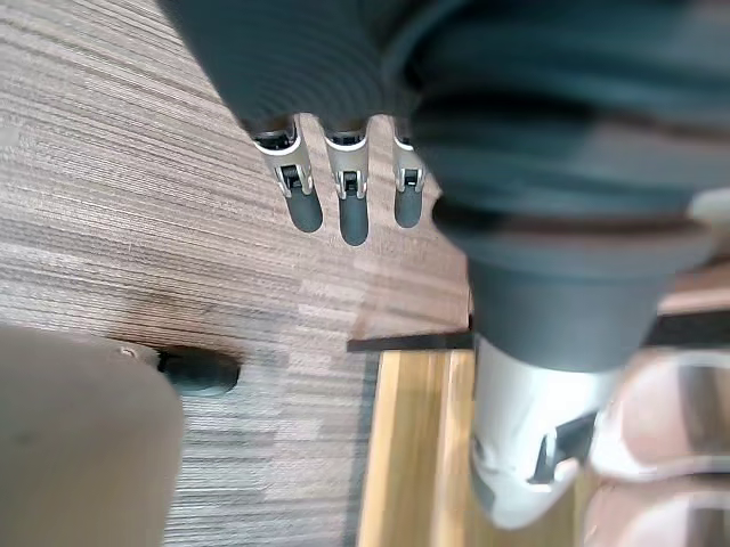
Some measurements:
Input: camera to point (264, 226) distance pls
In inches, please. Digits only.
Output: 23.1
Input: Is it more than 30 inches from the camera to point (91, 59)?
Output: no
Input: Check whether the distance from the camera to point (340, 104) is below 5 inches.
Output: yes
